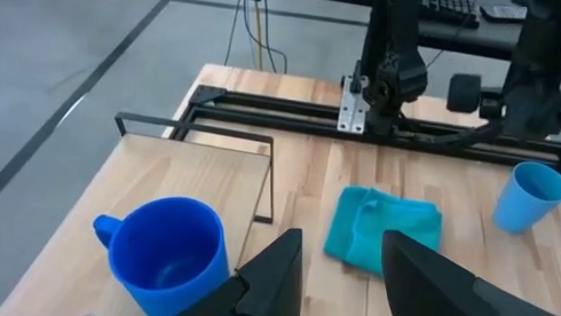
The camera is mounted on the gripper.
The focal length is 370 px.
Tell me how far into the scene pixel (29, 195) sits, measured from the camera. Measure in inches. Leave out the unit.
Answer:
66.5
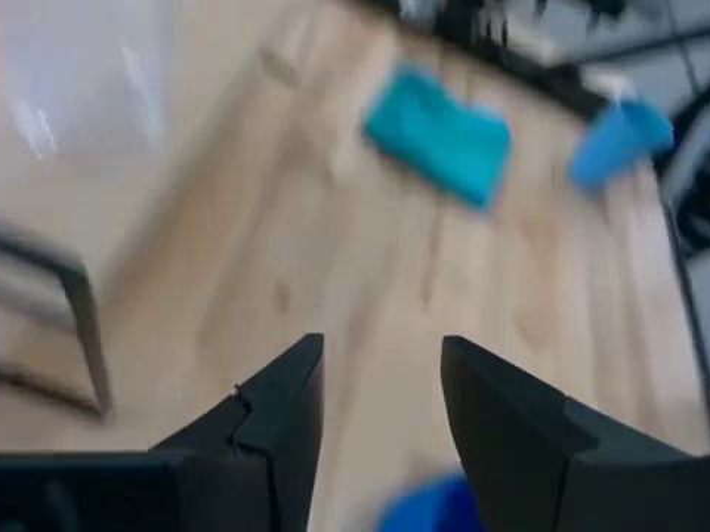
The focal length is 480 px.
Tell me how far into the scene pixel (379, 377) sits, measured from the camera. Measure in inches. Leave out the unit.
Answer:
14.8
